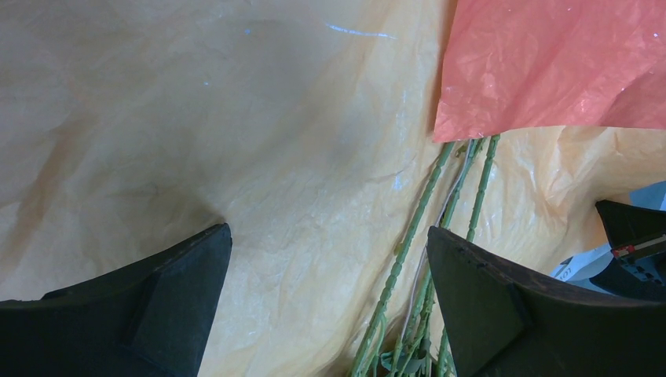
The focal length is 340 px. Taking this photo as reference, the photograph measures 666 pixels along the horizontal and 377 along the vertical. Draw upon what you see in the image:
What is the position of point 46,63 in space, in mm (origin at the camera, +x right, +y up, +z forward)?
(-78, 34, 91)

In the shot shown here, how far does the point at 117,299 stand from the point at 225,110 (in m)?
0.074

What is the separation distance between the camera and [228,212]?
14.3 cm

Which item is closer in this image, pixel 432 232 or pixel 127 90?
pixel 127 90

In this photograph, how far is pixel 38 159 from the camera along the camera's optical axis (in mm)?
101

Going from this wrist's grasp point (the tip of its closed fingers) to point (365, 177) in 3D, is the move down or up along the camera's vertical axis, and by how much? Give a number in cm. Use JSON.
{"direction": "up", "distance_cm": 2.5}

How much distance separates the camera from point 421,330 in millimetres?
254

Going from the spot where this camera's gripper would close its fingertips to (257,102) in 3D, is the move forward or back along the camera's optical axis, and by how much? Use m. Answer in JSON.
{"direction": "back", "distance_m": 0.020}

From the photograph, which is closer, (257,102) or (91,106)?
(91,106)

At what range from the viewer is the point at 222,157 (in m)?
0.131

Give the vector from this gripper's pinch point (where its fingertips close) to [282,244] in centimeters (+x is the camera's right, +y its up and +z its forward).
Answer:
(-2.1, -0.9, 1.5)

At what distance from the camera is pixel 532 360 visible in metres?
0.071

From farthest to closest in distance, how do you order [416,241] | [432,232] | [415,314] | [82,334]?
[415,314] > [416,241] > [432,232] > [82,334]

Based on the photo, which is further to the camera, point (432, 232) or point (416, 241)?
point (416, 241)

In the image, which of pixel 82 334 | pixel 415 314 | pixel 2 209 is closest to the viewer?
pixel 82 334

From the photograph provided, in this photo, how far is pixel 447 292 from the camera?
12.3 centimetres

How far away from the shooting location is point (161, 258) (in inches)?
3.94

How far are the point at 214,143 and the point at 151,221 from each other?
0.038 m

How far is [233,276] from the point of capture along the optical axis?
0.514ft

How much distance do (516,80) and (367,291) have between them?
15.7 cm

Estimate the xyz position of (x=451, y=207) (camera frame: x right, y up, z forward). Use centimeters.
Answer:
(8.2, -1.3, 23.3)

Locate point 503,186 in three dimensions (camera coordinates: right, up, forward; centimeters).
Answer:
(12.8, 0.2, 25.4)

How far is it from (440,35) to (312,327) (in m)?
0.171

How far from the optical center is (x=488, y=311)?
0.091 metres

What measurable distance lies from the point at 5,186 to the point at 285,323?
5.18 inches

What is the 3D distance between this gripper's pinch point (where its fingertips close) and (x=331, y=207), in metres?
0.025

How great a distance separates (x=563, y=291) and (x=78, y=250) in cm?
14.7
